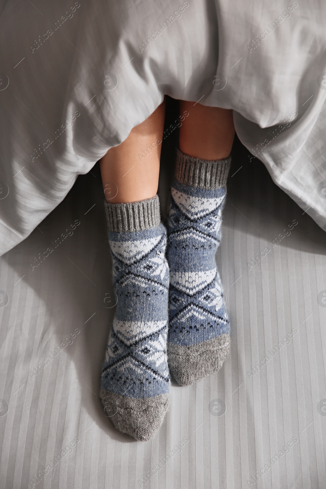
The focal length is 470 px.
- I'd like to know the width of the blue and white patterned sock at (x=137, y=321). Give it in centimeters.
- I'd put it at 7.9 centimeters.
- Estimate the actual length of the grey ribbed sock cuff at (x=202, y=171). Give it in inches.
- It's 3.2 inches long.
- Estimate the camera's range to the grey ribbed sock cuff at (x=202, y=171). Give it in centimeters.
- 71.8 centimeters.
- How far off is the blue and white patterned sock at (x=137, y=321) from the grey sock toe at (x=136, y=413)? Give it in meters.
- Best guess: 0.131 meters.
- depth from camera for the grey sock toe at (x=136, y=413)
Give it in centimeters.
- Approximately 67.8 centimeters.
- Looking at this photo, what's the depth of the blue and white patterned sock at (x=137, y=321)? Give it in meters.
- I'd estimate 0.710 meters.
